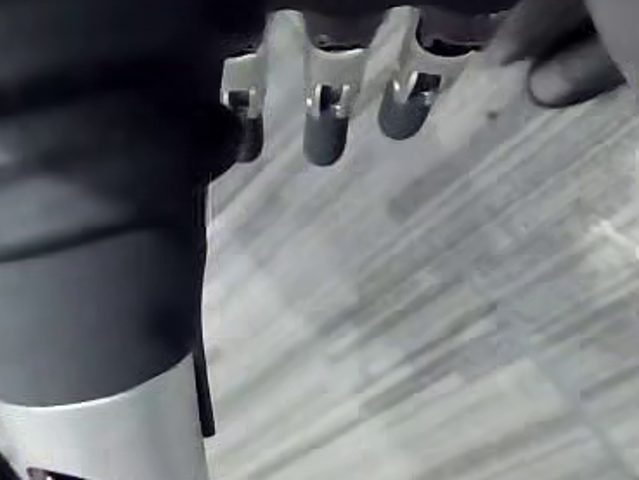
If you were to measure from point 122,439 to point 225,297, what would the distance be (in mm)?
676

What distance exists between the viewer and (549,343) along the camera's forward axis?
602 mm

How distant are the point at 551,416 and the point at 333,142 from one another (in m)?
0.490

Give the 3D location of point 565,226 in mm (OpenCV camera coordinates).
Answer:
(243, -13, 578)

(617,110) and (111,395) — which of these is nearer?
(111,395)

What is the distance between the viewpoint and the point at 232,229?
0.702m

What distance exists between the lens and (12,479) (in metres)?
0.950

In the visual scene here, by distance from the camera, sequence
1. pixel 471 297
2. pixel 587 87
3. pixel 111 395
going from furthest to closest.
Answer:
1. pixel 471 297
2. pixel 587 87
3. pixel 111 395

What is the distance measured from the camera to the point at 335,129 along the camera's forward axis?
0.245m

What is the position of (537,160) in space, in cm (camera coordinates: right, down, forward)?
(21.4, -7.9, 57.6)

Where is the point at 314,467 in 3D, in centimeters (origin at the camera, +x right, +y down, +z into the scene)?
(-0.7, 31.9, 73.1)

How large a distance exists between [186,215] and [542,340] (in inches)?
23.99

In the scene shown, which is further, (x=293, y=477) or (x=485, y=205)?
(x=293, y=477)

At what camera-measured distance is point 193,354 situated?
0.069 metres

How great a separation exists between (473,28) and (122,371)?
0.115 m

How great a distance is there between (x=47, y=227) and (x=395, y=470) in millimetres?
717

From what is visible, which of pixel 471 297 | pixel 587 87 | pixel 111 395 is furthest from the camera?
pixel 471 297

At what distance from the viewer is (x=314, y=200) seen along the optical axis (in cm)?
65.5

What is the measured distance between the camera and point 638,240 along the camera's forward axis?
560 mm

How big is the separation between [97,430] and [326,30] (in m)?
0.113

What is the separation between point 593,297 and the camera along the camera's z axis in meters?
0.582

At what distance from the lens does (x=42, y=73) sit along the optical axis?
0.044 m
